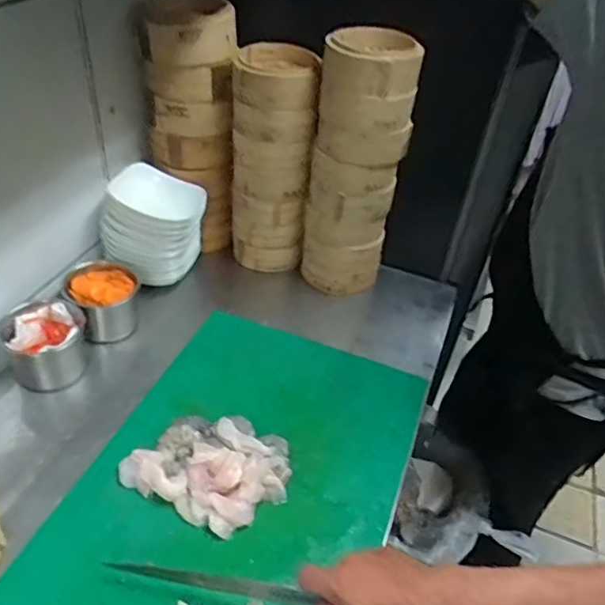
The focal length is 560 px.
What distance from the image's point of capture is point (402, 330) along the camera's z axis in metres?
1.116

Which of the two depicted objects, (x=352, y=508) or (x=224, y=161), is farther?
(x=224, y=161)

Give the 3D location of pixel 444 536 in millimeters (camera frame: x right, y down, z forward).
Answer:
(280, 461, 1102)

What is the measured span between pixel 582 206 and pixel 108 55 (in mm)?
774

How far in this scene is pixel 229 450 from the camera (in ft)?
2.494

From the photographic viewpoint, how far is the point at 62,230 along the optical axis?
1.100 metres

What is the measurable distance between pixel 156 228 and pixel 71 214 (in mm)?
219

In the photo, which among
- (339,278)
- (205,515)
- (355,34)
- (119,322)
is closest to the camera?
(205,515)

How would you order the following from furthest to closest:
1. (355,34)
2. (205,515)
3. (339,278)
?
(339,278) → (355,34) → (205,515)

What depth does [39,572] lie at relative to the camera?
624 mm

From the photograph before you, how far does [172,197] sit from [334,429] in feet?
1.766

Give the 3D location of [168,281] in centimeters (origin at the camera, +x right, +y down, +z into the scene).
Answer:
(-25.9, -3.9, 106.6)

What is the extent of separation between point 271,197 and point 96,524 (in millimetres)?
644

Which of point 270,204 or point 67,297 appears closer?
point 67,297

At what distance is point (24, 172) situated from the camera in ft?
3.432

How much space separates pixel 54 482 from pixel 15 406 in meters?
0.191

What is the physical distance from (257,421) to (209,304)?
0.387 meters

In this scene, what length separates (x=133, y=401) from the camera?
2.772 feet

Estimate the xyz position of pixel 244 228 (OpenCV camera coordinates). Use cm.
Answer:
(-11.7, -14.9, 113.0)

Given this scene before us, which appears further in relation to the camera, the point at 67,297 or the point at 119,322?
the point at 119,322

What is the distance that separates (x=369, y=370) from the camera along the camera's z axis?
94.0 centimetres

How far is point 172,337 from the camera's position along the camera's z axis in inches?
43.11

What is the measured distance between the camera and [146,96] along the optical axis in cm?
104.2
